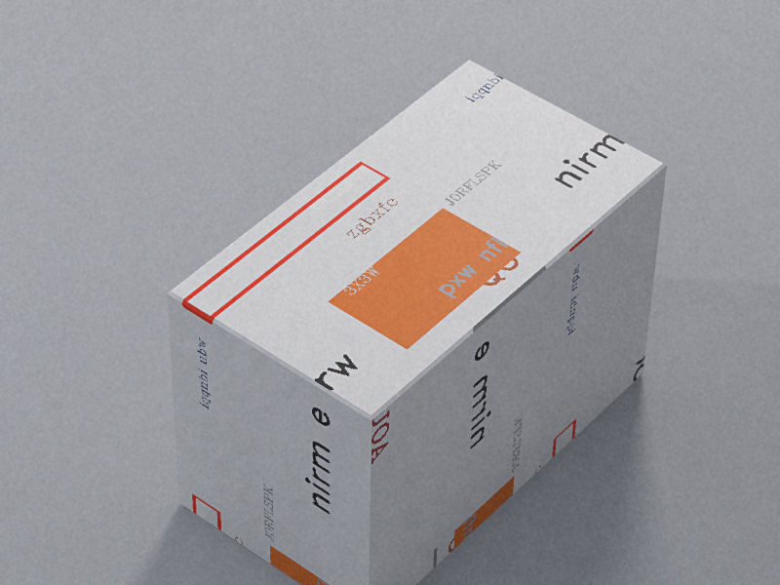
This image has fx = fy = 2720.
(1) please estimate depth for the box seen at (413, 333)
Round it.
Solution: roughly 68 centimeters
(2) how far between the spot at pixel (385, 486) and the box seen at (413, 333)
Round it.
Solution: roughly 4 centimeters
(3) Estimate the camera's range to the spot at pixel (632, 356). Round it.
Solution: roughly 77 centimeters
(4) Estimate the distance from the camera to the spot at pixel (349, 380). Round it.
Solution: roughly 67 centimeters
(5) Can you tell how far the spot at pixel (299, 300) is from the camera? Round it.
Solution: roughly 69 centimeters
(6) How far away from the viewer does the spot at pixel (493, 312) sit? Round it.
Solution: roughly 69 centimeters
